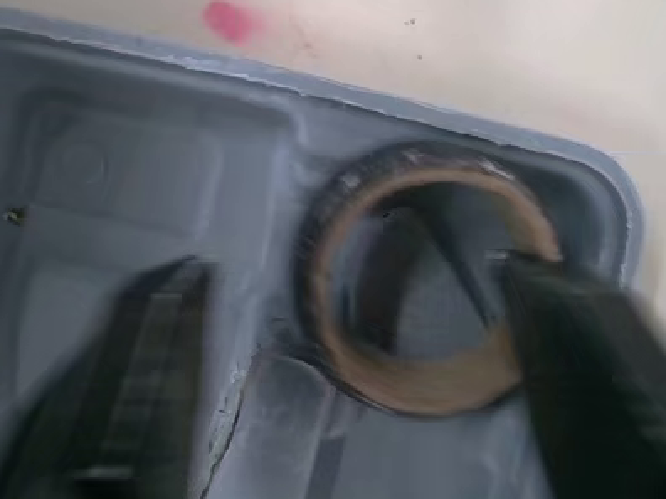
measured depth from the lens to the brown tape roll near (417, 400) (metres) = 0.110
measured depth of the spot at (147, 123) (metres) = 0.105
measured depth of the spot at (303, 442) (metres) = 0.111
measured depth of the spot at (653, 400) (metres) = 0.067
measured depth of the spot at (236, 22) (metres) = 0.110
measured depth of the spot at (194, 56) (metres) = 0.094
